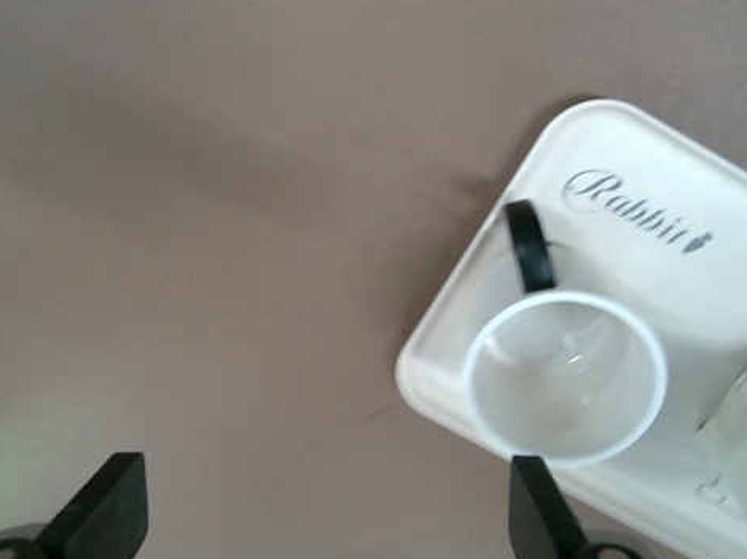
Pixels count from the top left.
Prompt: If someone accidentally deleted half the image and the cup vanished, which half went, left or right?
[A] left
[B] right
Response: [B]

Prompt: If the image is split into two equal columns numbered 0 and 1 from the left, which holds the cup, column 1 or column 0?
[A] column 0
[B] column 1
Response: [B]

